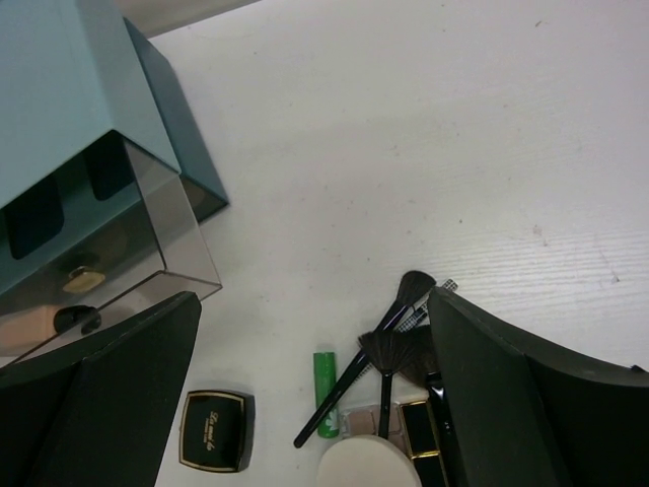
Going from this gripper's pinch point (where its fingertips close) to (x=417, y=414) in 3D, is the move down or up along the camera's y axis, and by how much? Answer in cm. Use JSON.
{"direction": "down", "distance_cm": 10.8}

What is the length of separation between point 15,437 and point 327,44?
0.457 metres

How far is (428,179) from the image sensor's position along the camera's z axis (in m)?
0.366

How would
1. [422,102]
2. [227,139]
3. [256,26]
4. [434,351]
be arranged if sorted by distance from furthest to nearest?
[256,26] → [227,139] → [422,102] → [434,351]

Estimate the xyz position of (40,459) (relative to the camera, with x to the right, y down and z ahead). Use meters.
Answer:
(-0.050, 0.037, 0.069)

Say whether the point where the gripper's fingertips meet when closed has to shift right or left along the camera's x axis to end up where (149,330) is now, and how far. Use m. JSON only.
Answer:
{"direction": "left", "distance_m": 0.043}

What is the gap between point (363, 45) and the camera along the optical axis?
0.425 meters

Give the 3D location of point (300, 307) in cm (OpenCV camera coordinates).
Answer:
(-2.4, 5.7, 37.4)

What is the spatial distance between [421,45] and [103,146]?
1.076 ft

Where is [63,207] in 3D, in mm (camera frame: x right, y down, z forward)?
(-252, -37, 380)

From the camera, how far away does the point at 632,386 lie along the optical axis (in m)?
0.053

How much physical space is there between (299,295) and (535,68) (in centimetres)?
30.0

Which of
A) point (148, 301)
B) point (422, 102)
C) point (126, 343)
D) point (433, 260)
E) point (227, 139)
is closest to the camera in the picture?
point (126, 343)

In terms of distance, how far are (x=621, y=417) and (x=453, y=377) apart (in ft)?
0.233

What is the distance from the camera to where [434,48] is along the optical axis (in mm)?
398

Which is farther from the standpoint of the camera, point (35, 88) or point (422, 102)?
point (422, 102)

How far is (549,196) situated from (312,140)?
0.226 meters

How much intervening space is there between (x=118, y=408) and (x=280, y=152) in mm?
358

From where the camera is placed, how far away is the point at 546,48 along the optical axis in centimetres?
36.3

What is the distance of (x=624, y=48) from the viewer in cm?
34.2

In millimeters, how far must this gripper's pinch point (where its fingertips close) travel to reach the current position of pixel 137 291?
151

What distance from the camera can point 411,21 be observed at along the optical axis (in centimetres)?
41.4

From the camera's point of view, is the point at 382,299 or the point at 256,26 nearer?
the point at 382,299

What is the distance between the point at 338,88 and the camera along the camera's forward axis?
1.382 ft

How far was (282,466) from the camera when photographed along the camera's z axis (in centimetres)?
34.3

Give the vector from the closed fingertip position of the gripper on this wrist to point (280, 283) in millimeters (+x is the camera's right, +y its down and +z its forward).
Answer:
(-39, 16, 237)
